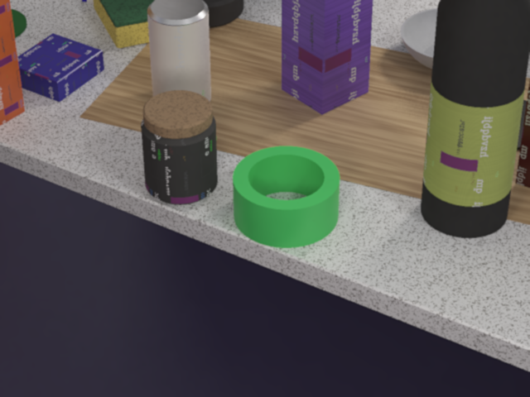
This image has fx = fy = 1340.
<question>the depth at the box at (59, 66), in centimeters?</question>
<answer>153</answer>
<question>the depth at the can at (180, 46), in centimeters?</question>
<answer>144</answer>
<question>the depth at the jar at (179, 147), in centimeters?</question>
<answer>132</answer>
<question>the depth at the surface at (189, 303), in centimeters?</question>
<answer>239</answer>
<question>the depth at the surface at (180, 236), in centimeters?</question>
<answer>254</answer>
